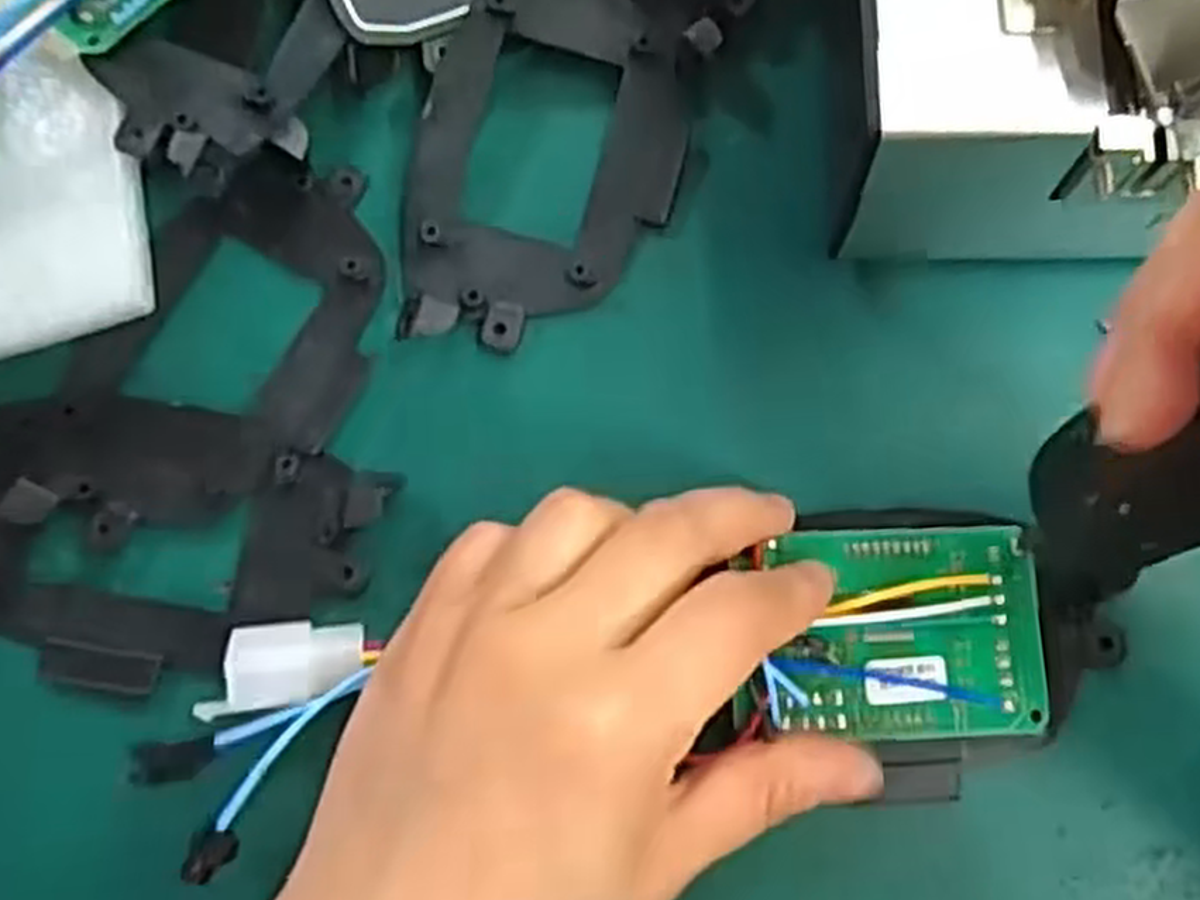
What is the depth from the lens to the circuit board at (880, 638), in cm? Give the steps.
Opposite edges: (733, 702), (1049, 702)
Physical size across the view ~ 7.7 cm
Size in the image = 1049 - 733 = 316 px
Focal length ~ 1130 px
Depth = focal length * physical size / size in the image = 1130 * 7.7 / 316 = 27.5 cm
